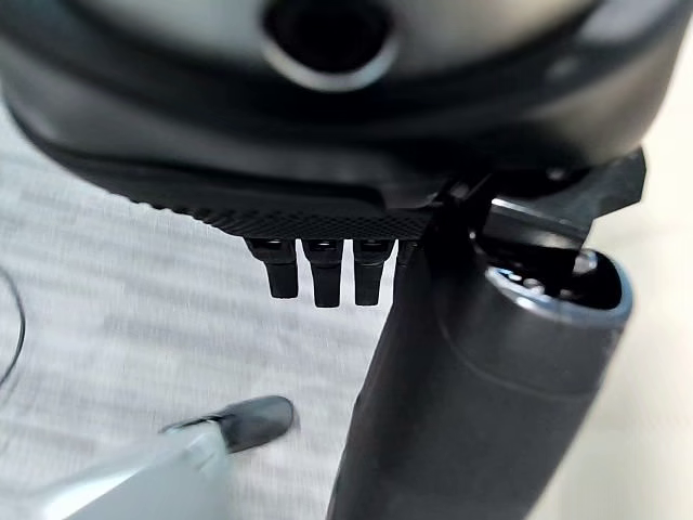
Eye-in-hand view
Check whether the distance from the camera to pixel x=356, y=460 exceeds 20 cm.
[A] Yes
[B] No
=> B
Looking at this photo, what's the depth of pixel x=199, y=321?
[A] 58.0 cm
[B] 122.6 cm
=> A
What's the straight distance from pixel x=436, y=372 over to pixel x=391, y=388?
=> 1.3 cm
How far does the camera sit from pixel x=199, y=185?
[A] 12.1 cm
[B] 6.1 cm
[C] 23.9 cm
=> B
